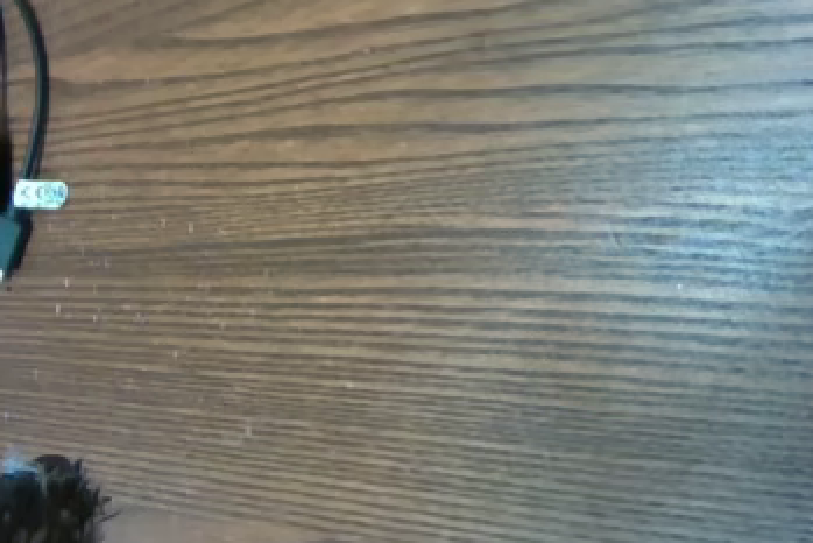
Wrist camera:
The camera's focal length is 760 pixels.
How far ahead along the tool axis is the plug located at column 5, row 241 from the TCP? Roughly is fine. Reply in plain English.
185mm more.
I need to line up with the plug located at column 5, row 241. How far sideways? Roughly is fine. Reply in plain English.
Approximately 182mm left.
